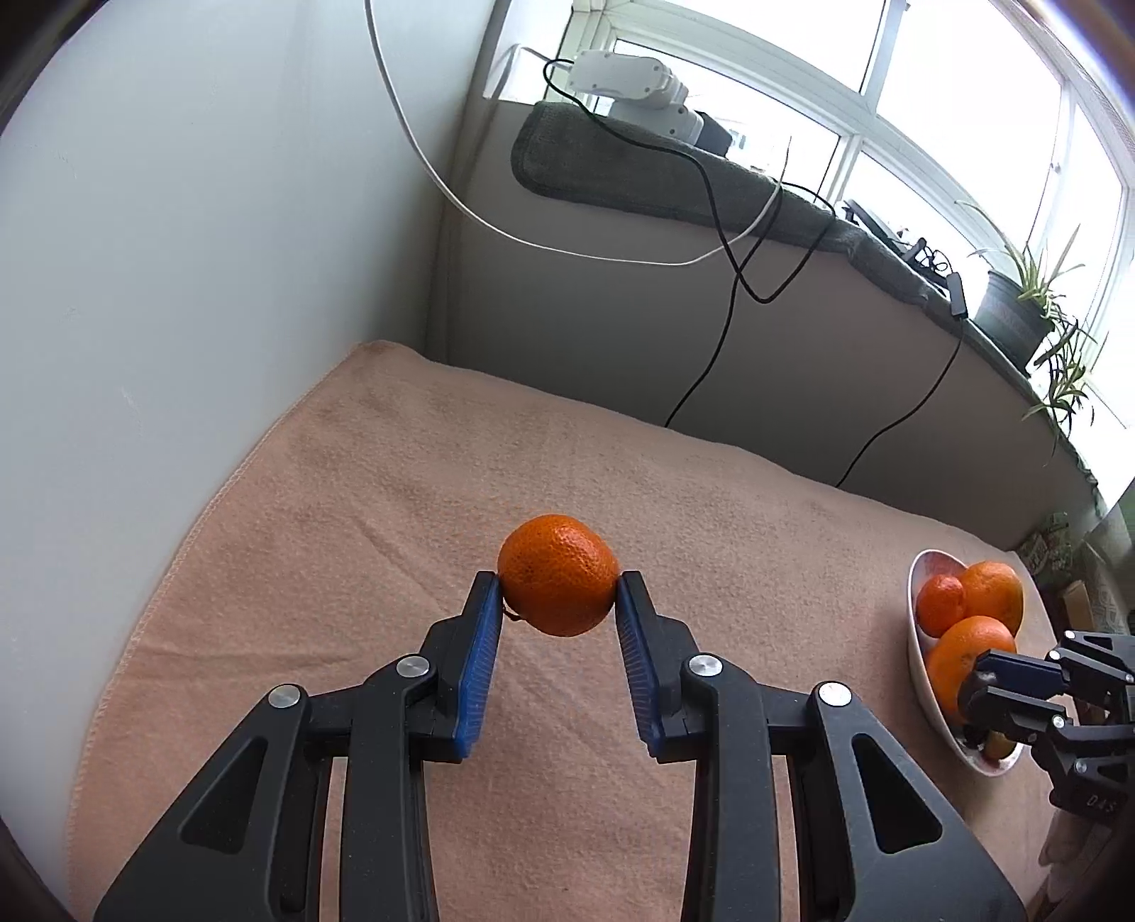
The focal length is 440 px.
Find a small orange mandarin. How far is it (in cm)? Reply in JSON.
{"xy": [557, 574], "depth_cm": 11.1}
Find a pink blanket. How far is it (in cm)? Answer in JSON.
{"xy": [425, 496], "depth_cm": 19.8}
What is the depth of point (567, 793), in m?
0.119
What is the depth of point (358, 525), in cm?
17.5
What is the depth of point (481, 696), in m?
0.082
